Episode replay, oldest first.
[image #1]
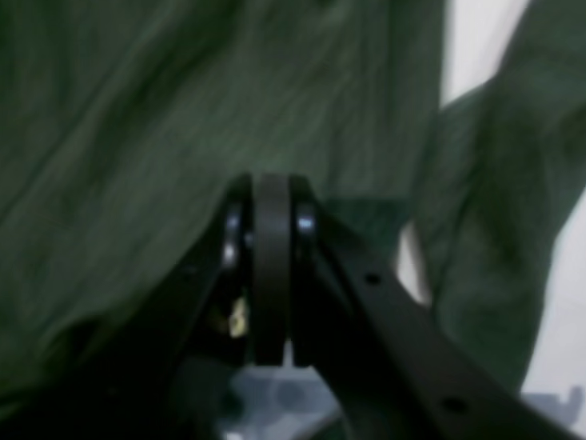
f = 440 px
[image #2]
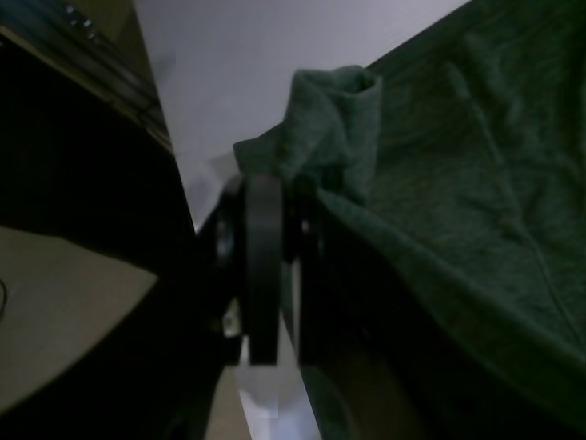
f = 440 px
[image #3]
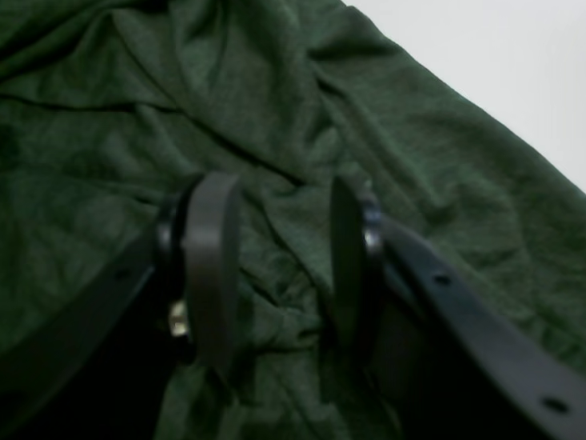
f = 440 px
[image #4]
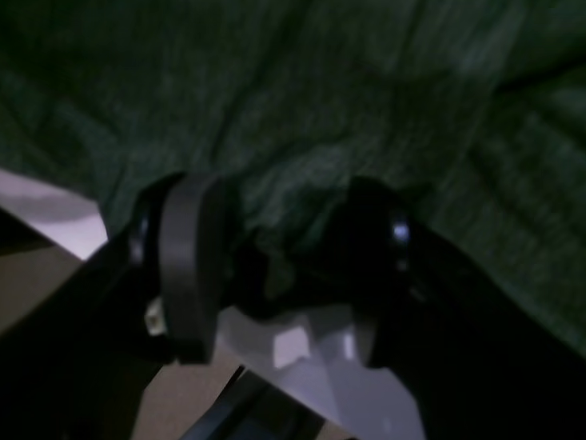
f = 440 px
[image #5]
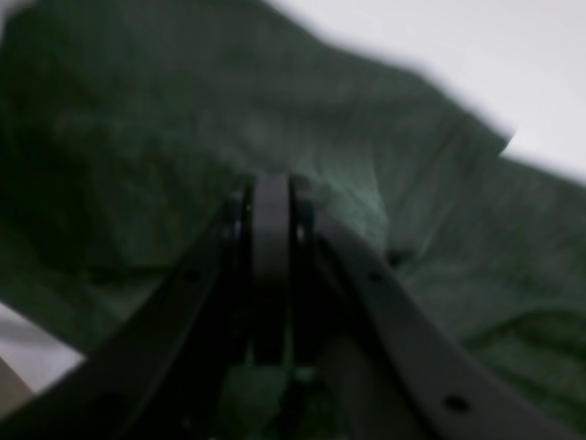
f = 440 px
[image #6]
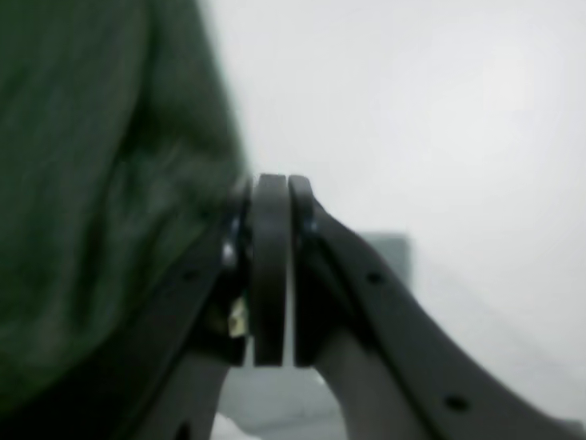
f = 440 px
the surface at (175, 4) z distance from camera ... 162 mm
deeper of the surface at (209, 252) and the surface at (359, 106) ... the surface at (359, 106)
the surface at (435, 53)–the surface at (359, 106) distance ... 28 mm
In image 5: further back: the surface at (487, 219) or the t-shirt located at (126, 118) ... the t-shirt located at (126, 118)
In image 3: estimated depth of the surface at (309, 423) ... 169 mm
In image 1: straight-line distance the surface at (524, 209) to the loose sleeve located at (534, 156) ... 16 mm
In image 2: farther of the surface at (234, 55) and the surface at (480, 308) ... the surface at (234, 55)
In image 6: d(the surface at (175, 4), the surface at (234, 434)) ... 171 mm
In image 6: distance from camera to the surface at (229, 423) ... 181 mm
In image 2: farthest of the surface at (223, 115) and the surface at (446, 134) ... the surface at (223, 115)
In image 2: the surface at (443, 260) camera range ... 241 mm
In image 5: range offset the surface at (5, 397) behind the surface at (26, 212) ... 864 mm
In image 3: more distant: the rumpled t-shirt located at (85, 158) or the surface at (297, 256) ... the rumpled t-shirt located at (85, 158)
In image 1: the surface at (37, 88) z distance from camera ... 135 mm
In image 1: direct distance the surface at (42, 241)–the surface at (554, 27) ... 171 mm
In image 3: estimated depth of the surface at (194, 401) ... 175 mm
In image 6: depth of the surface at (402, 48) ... 147 mm
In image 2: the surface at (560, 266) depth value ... 220 mm
